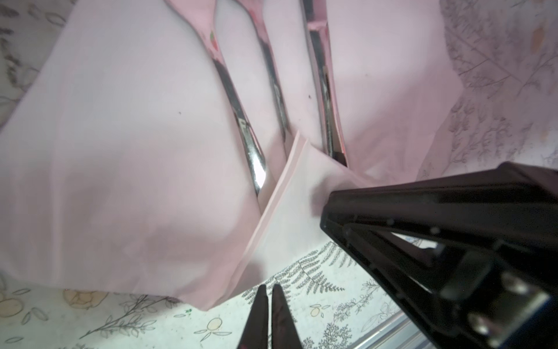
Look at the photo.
the spot at pixel 410,114 or the spot at pixel 172,140 nearer camera ... The spot at pixel 172,140.
the spot at pixel 414,77 or the spot at pixel 177,43 nearer camera ... The spot at pixel 177,43.
the spot at pixel 491,56 or the spot at pixel 49,253 nearer camera ... The spot at pixel 49,253.
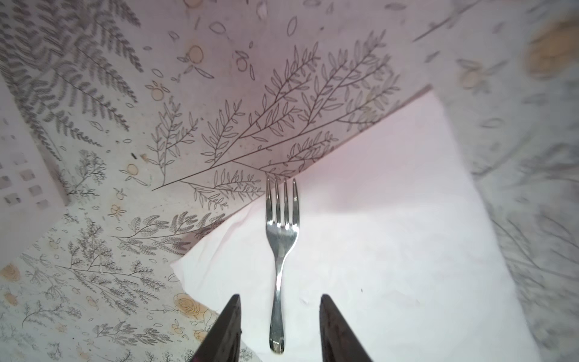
the spot at pixel 349,62 or the spot at pixel 288,300 nearer camera ... The spot at pixel 349,62.
the spot at pixel 65,350 or the spot at pixel 284,115 nearer camera ... The spot at pixel 284,115.
